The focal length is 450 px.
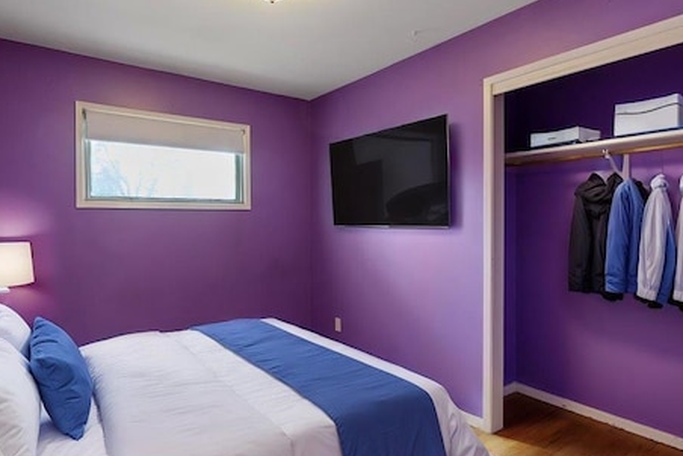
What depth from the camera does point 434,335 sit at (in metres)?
3.11

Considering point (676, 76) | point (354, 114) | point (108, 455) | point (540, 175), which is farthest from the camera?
point (354, 114)

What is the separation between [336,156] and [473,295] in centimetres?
168

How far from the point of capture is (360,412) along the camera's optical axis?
1.66m

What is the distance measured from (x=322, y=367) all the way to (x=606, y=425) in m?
1.99

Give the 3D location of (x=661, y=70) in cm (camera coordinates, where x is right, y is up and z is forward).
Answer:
(188, 93, 263)

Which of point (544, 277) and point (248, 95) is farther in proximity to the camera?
point (248, 95)

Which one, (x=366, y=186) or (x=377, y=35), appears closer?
(x=377, y=35)

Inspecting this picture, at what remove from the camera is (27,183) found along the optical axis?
298 cm

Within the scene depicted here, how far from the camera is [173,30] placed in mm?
2762

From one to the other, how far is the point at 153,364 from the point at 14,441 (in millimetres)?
840

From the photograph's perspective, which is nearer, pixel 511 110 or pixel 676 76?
pixel 676 76

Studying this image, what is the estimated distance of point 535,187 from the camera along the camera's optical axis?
3.22m

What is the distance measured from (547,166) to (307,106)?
223 centimetres

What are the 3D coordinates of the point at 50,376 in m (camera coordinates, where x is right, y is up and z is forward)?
(-1.00, -0.51, 1.58)

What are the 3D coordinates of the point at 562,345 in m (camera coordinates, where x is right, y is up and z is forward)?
(1.52, -0.80, 3.13)

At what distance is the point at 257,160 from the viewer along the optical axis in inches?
156

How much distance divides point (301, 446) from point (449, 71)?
7.86 feet

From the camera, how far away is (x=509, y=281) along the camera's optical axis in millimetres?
3362

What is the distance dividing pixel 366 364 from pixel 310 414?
511 millimetres

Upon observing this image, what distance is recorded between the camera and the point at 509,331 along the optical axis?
11.1 ft

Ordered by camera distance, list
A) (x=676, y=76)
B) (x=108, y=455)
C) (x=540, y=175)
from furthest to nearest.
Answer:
(x=540, y=175) → (x=676, y=76) → (x=108, y=455)

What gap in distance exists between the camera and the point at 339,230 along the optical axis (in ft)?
13.0
